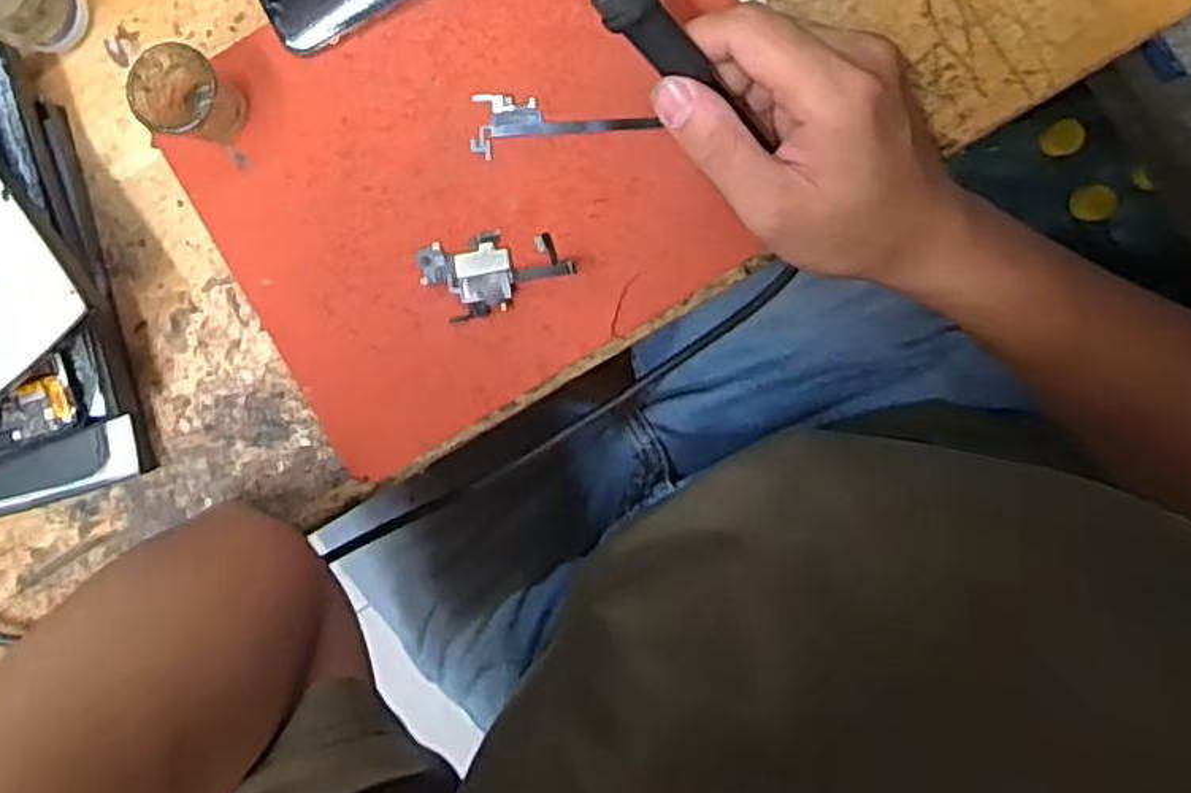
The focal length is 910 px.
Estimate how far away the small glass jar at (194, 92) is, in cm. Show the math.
Edge pixels: (125, 97), (245, 97)
True span: about 5.2 cm
Span in pixels = 245 - 125 = 120 px
Distance from the camera = focal length * true span / span in pixels = 910 * 5.2 / 120 = 39.4 cm
